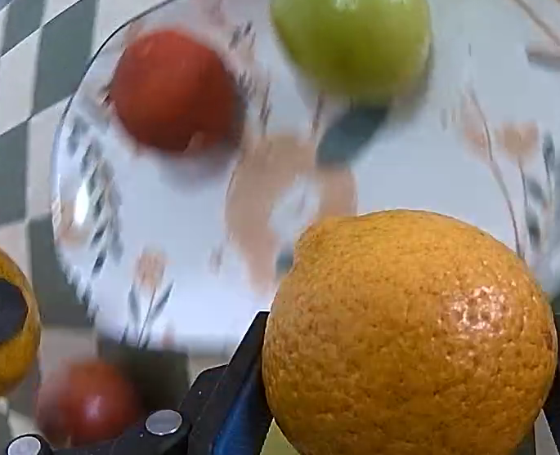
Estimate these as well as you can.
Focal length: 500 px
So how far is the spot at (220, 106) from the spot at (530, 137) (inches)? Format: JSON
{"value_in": 4.7}

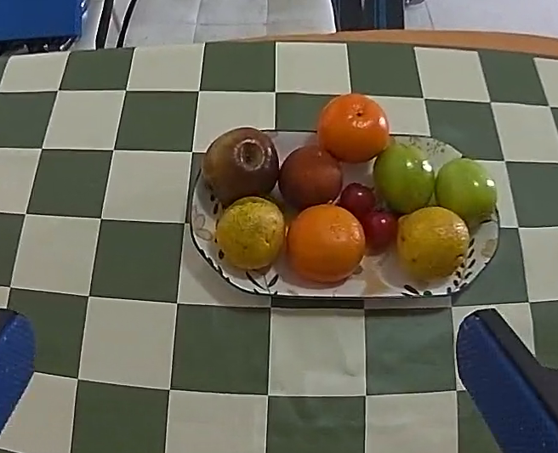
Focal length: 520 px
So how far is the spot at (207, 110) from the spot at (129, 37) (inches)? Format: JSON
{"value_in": 21.1}

